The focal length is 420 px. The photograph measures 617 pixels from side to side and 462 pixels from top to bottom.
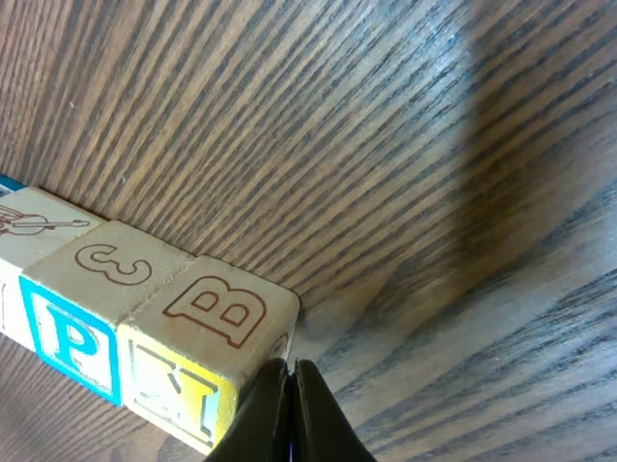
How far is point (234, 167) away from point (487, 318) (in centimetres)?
6.2

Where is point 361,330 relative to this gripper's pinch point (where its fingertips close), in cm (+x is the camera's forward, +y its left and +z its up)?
(0.5, -1.7, 1.1)

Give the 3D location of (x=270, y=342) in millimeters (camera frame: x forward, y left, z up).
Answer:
(92, 8, -24)

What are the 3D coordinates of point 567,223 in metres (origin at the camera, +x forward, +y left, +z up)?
(0.073, -0.044, 0.001)

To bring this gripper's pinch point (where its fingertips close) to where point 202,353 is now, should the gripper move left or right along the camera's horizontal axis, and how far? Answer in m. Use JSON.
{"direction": "left", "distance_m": 0.017}

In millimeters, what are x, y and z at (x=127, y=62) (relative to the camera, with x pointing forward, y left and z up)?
(91, 41, 38)

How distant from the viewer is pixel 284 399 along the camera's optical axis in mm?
77

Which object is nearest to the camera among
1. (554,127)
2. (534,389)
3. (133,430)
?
(554,127)

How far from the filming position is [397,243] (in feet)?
0.28

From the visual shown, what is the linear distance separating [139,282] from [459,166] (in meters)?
0.07

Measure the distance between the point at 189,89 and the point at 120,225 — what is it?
4.7 cm

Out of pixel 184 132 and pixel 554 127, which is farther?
pixel 184 132

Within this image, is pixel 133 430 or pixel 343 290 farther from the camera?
pixel 133 430

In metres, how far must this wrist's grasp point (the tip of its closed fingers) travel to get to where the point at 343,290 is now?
0.02

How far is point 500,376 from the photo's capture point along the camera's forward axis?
0.09 meters

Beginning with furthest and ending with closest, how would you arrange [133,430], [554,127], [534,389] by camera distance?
1. [133,430]
2. [534,389]
3. [554,127]

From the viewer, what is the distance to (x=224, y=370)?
8.1cm

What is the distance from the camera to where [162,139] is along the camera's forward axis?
0.10 metres

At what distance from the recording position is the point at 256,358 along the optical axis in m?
0.09

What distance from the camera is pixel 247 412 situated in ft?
0.22

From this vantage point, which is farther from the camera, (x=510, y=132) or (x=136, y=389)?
(x=136, y=389)

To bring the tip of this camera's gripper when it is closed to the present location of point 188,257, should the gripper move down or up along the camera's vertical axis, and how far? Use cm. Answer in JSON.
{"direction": "up", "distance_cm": 2.7}

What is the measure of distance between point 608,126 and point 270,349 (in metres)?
0.07

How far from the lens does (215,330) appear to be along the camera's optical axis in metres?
0.09

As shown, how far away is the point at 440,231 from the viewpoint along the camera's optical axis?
8.2cm

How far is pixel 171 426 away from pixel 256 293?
3.6 centimetres

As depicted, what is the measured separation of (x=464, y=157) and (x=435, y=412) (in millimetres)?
64
